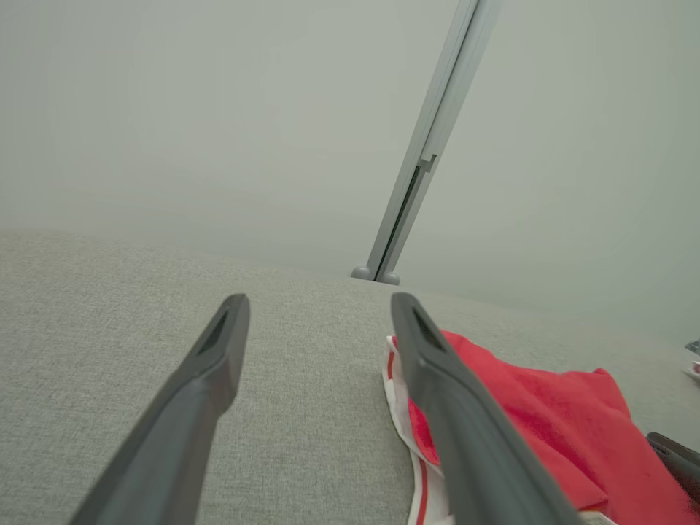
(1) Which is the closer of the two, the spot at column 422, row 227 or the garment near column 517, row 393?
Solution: garment near column 517, row 393
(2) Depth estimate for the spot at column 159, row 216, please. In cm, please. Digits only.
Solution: 68.1
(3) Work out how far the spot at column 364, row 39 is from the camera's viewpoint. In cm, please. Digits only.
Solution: 61.1
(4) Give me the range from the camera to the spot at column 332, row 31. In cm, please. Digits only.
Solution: 59.8
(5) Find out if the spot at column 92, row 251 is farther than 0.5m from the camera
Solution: No.
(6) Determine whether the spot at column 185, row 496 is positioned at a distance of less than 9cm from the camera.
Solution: Yes.
